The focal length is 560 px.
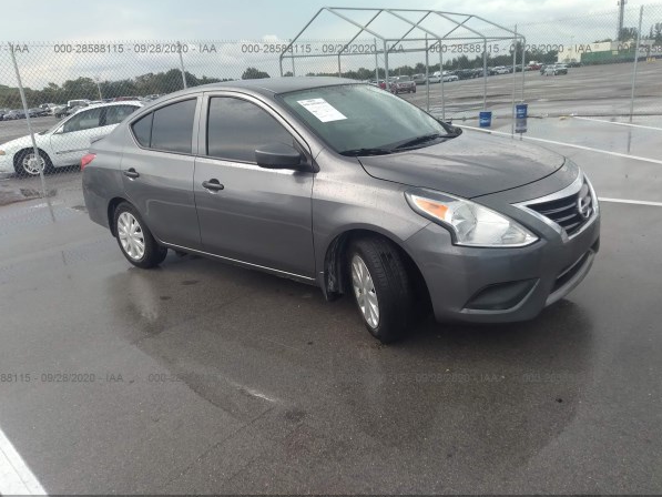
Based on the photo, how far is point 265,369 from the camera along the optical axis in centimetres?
348

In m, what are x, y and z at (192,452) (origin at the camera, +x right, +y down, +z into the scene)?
(-0.69, 1.01, 2.78)

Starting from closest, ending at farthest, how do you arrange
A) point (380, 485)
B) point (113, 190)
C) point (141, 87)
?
1. point (380, 485)
2. point (113, 190)
3. point (141, 87)

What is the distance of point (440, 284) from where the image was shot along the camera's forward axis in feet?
10.4

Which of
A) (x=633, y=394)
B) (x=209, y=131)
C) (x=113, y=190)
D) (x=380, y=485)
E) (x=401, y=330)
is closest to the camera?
(x=380, y=485)

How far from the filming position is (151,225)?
5084 millimetres

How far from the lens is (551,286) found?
3190 mm

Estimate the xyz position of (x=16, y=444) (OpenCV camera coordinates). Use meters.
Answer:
(-1.67, 1.04, 2.98)

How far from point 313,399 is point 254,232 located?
1.45 meters

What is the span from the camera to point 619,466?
7.97 ft

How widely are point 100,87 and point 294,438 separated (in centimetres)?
1888

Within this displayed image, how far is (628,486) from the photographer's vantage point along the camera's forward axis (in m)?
2.33

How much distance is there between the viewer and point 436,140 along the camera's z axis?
13.8 ft

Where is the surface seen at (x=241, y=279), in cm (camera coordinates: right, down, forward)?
(-81, 28, 508)

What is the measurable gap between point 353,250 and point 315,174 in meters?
0.56

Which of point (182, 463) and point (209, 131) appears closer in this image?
point (182, 463)

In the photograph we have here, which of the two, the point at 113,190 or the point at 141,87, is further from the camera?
the point at 141,87

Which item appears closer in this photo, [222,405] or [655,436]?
[655,436]

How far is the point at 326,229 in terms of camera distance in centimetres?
361

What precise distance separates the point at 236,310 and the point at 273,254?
2.12 ft

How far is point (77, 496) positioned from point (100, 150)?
3802 millimetres

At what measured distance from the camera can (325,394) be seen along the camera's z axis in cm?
318

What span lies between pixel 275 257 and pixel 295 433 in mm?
1507
